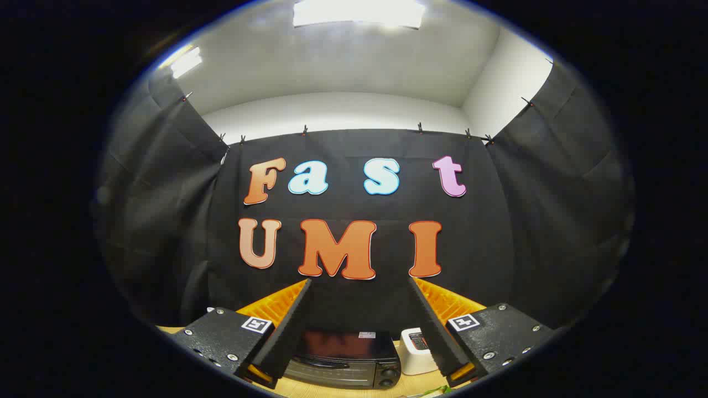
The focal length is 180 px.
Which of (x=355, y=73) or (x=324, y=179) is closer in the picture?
(x=324, y=179)

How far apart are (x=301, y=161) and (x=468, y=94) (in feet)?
10.051

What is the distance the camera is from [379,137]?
1065 millimetres

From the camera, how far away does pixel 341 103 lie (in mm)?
2092

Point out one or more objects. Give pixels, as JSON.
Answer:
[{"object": "black toaster oven", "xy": [345, 359]}, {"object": "small white box-shaped appliance", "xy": [416, 351]}, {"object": "wooden table", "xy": [415, 384]}]

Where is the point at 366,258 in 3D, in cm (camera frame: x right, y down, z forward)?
(2.7, 25.4, 74.3)

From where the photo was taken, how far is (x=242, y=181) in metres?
0.947

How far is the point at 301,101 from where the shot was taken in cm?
206.6

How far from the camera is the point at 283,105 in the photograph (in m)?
2.027

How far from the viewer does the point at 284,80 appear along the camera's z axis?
176.7 cm

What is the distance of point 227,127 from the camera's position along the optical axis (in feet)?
6.001

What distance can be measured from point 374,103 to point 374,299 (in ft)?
8.437

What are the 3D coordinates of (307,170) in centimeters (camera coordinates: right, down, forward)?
(-29.2, -22.8, 95.8)

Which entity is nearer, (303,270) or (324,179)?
(303,270)

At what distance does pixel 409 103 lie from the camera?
2.229m

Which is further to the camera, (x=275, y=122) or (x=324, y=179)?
(x=275, y=122)

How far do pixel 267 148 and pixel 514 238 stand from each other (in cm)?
166.3

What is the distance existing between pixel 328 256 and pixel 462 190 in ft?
2.614
